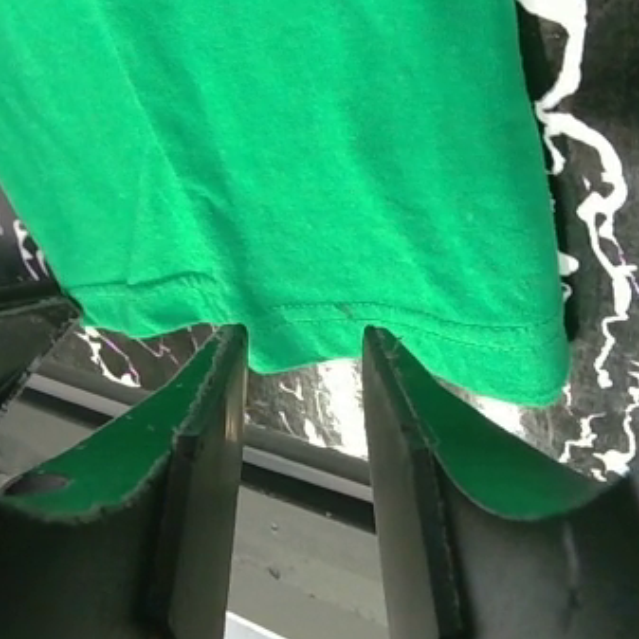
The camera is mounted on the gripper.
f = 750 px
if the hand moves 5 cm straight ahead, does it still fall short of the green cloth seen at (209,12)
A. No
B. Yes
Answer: B
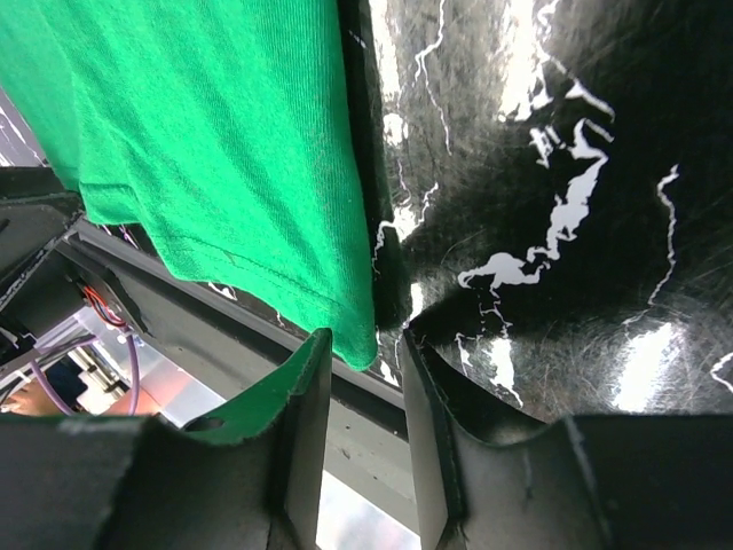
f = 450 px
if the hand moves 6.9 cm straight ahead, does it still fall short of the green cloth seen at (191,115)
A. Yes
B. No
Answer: B
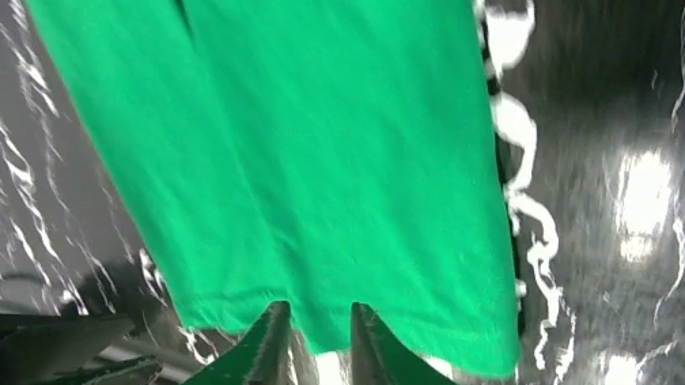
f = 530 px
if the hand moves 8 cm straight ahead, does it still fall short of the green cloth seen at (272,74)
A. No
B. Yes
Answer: B
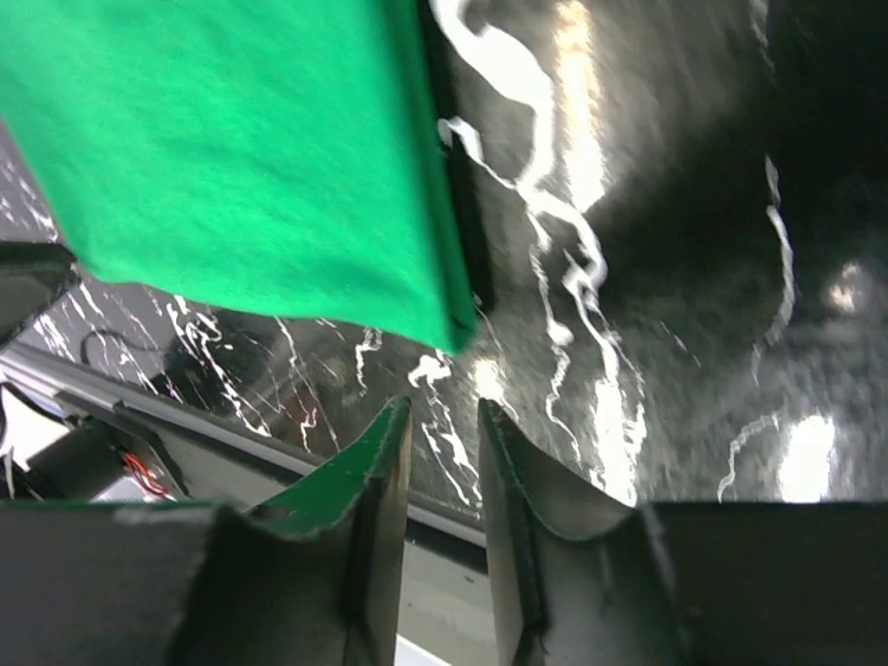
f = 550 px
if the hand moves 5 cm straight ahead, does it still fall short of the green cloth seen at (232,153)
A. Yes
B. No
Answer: A
